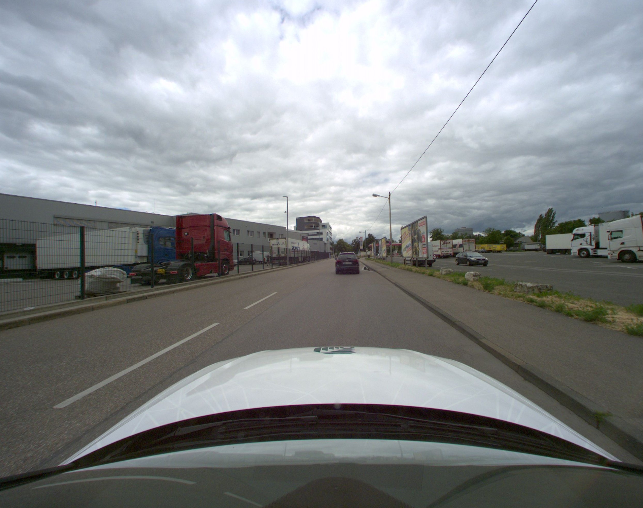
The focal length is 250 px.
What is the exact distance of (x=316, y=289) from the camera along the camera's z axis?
10.8 metres

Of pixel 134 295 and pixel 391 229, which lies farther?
pixel 391 229

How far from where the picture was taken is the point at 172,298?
357 inches

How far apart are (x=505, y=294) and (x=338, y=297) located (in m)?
5.01

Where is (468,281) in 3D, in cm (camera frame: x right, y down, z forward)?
(587, 108, 977)

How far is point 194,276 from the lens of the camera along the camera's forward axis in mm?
12794

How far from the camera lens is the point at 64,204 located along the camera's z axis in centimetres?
3576

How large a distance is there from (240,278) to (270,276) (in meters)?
2.07

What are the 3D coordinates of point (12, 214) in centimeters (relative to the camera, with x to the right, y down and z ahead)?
(-3733, -473, 3163)

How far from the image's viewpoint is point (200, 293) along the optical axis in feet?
33.6

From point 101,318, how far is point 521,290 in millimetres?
11255

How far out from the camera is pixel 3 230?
31061mm

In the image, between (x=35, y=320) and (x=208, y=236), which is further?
(x=208, y=236)

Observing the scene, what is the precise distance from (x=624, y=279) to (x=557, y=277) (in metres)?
2.38

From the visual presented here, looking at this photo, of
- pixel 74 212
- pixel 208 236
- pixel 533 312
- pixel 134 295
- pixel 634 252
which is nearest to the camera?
pixel 533 312

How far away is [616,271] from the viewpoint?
15.2 metres

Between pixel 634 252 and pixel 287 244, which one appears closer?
pixel 634 252

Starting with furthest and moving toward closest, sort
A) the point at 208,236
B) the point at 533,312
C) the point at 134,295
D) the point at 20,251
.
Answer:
the point at 20,251
the point at 208,236
the point at 134,295
the point at 533,312

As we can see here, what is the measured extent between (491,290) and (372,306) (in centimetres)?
389

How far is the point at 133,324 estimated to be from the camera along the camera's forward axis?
5651 mm

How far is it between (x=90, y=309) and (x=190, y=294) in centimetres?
322

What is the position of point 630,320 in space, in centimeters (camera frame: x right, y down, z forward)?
(531, 113, 410)

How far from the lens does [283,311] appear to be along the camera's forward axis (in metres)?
6.80
